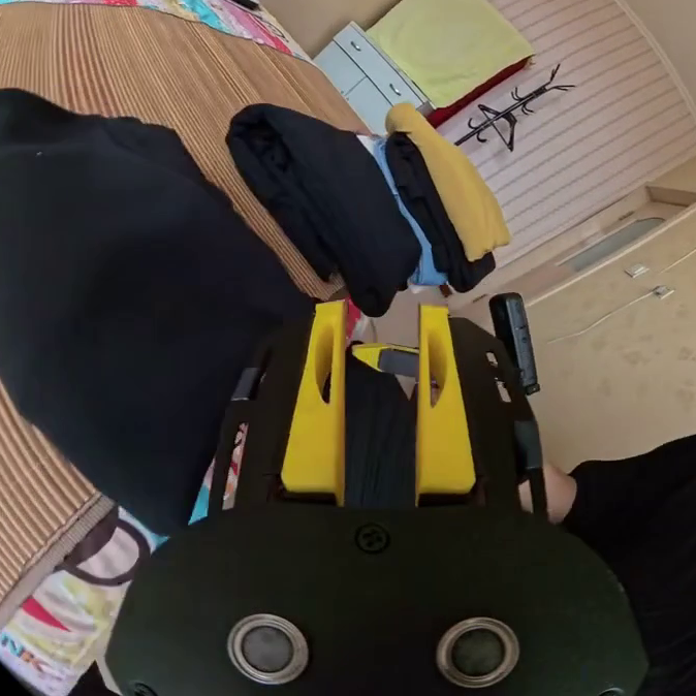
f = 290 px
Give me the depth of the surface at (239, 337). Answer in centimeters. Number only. 28
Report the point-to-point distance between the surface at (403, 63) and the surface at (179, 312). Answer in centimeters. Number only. 244
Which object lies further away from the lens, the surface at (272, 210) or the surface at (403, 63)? surface at (403, 63)
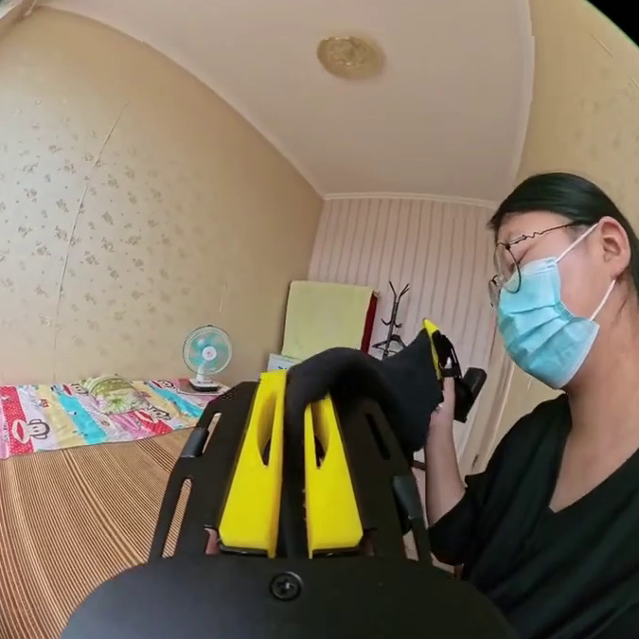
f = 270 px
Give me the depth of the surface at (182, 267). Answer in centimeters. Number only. 208
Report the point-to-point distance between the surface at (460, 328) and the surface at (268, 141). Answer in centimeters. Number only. 299
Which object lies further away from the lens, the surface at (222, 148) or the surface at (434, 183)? surface at (434, 183)
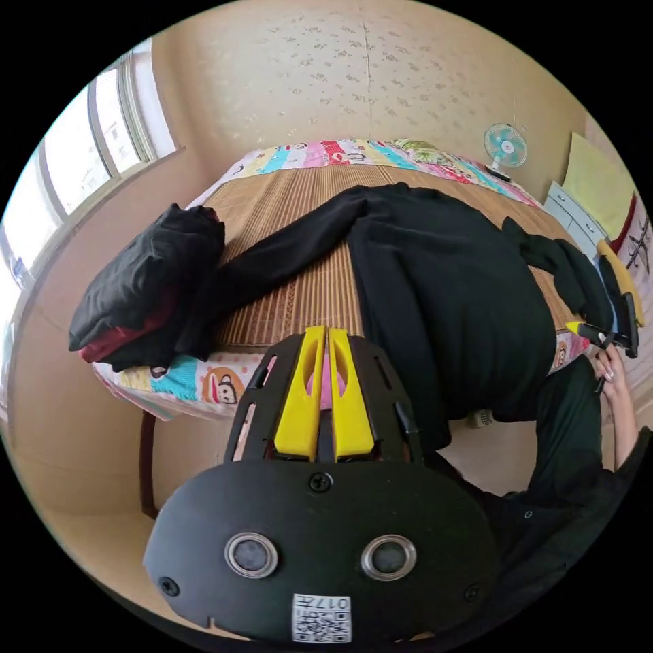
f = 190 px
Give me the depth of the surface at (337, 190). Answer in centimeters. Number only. 56
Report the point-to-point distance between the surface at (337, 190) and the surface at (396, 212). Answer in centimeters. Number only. 27
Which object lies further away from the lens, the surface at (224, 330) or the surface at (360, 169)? surface at (360, 169)
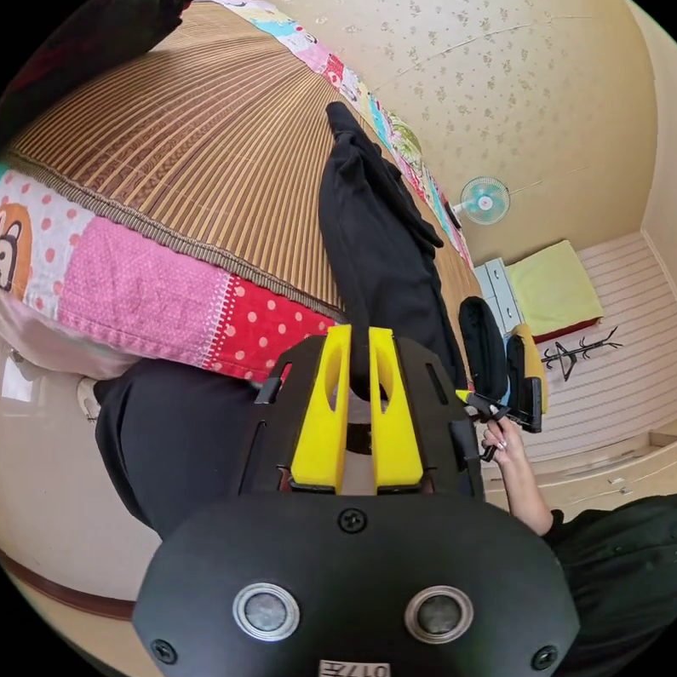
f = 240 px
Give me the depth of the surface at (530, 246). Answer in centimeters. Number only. 214
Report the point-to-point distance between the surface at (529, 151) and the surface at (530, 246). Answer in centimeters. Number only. 126
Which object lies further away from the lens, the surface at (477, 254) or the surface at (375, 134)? surface at (477, 254)
